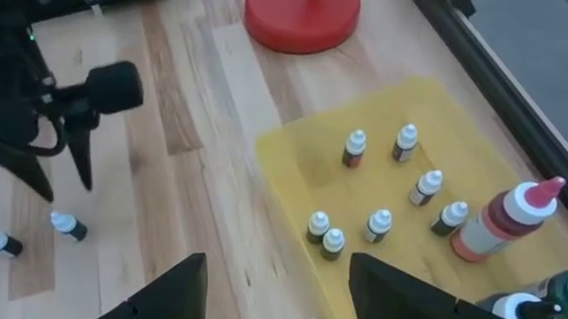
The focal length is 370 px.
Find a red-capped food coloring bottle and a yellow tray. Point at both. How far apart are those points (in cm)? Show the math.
Red-capped food coloring bottle: pixel (513, 216), depth ≈ 25.8 cm
Yellow tray: pixel (312, 183), depth ≈ 38.2 cm
Offset in the image plane ≈ 12.1 cm
Depth offset = 38.2 − 25.8 = 12.4 cm
Straight-line distance = √(offset in the image plane² + depth offset²) = √(12.1² + 12.4²) = 17.3 cm
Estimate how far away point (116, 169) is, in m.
0.408
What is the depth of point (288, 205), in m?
0.373
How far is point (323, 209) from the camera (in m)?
0.368
